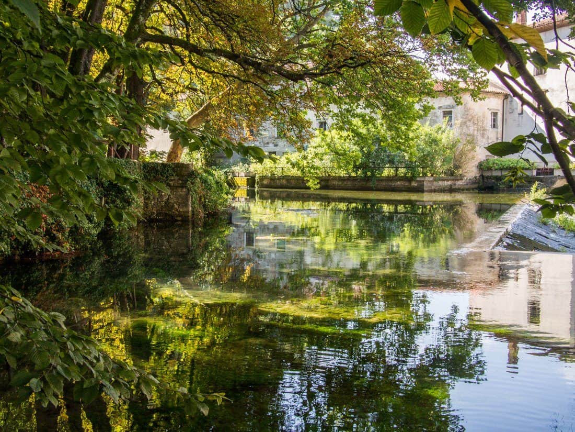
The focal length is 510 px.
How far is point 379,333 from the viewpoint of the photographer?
5.22 metres

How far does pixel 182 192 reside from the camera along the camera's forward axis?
48.9 ft

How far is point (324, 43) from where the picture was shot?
37.9ft

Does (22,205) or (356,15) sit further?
(356,15)

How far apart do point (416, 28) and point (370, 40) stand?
9936 millimetres

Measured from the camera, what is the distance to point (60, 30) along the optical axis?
2.79 meters

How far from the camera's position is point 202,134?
9.06ft

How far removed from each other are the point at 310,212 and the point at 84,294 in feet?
42.9

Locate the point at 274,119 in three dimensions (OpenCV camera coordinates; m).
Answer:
(-0.30, -2.26, 11.92)

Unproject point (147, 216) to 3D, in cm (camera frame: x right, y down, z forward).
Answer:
(-402, 2, 1467)

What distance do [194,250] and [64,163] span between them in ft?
27.9

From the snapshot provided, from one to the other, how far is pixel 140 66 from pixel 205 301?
3.63 metres

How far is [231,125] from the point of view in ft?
46.2

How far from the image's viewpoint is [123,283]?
739 cm

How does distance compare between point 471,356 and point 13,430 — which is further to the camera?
point 471,356

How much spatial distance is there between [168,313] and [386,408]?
308 centimetres

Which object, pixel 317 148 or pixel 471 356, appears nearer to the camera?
pixel 471 356

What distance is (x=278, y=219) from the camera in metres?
16.8

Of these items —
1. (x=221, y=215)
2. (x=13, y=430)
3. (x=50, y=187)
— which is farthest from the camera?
(x=221, y=215)

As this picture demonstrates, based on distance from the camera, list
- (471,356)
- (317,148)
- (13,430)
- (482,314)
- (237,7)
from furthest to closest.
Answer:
(317,148), (237,7), (482,314), (471,356), (13,430)

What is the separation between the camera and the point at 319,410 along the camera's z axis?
3506 mm

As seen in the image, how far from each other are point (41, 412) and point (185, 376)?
3.44ft

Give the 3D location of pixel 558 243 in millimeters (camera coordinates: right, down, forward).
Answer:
(6891, 692, 13016)
